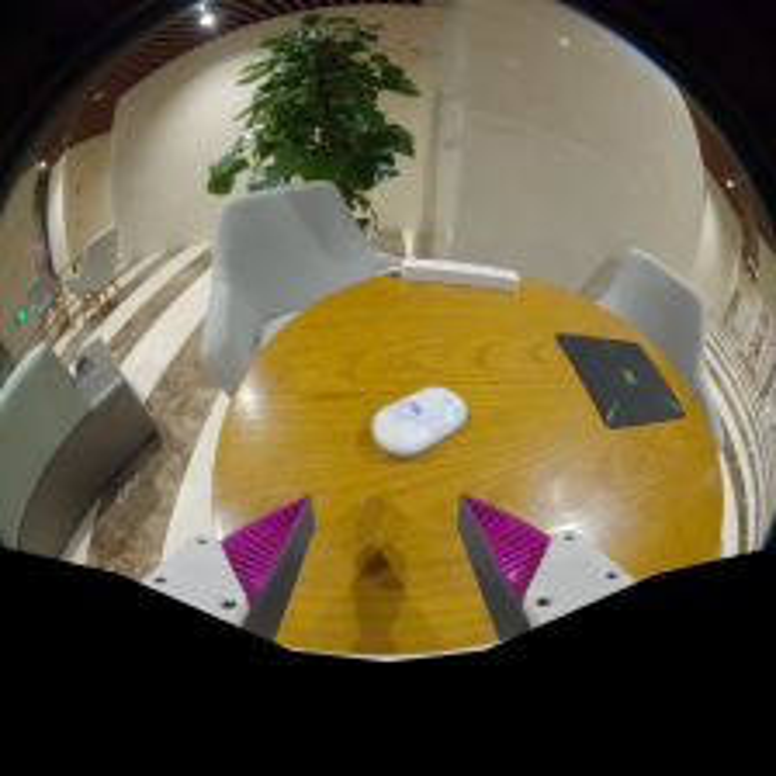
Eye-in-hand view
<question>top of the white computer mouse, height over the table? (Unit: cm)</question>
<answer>approximately 2.2 centimeters</answer>
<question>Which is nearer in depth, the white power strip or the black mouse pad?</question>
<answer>the black mouse pad</answer>
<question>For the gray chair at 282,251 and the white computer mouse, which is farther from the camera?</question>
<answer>the gray chair</answer>
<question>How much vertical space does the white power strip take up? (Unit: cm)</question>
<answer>approximately 3.0 centimeters</answer>
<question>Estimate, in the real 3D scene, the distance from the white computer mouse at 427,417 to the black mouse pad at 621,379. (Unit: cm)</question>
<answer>approximately 35.0 centimeters</answer>
